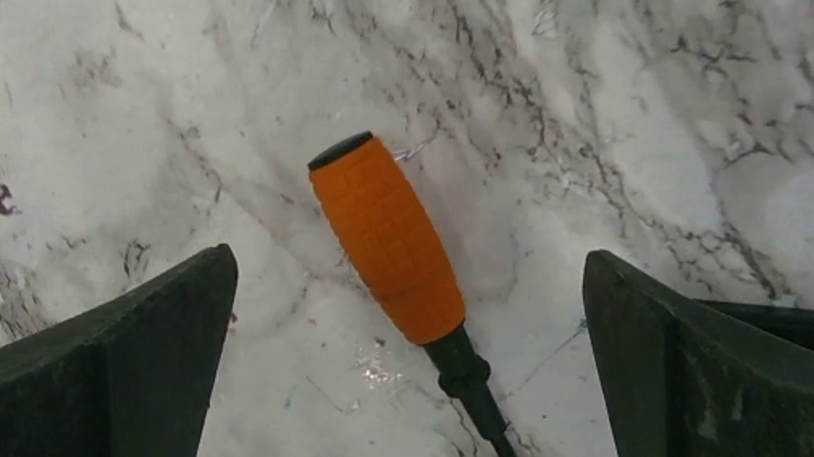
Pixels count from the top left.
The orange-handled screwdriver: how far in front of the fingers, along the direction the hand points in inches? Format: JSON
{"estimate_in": 1.0}
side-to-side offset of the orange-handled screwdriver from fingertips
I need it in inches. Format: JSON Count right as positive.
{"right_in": -0.3}
